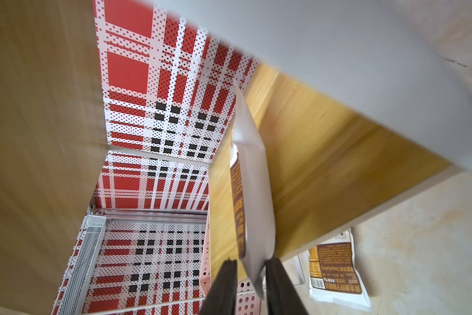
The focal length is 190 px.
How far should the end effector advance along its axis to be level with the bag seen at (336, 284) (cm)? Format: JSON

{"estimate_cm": 9.7}

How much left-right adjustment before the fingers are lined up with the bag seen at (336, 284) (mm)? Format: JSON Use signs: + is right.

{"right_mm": 114}

